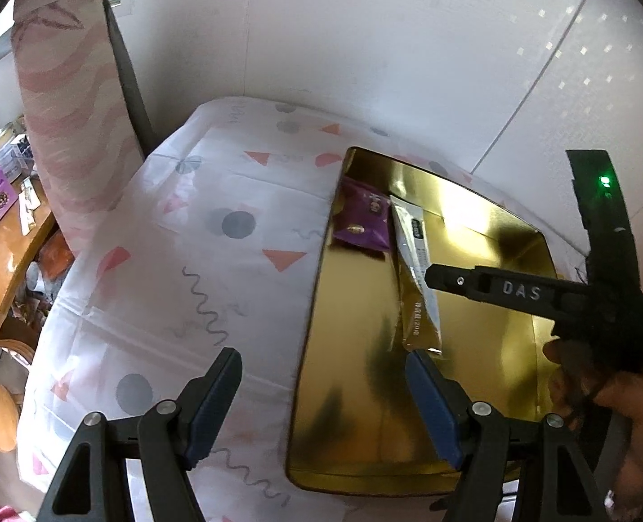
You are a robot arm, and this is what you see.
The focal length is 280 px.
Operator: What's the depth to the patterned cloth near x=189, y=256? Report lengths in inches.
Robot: Roughly 8 inches from the viewpoint.
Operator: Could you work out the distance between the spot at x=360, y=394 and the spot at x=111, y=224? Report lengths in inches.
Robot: Roughly 10 inches.
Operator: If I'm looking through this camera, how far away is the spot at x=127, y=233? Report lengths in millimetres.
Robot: The spot at x=127, y=233 sits about 203 millimetres away.
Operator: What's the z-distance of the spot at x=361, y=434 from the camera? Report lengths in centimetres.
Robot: About 17 centimetres.
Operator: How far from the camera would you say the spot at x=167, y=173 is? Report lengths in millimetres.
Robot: About 245 millimetres.
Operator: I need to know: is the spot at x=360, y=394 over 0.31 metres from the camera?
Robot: no
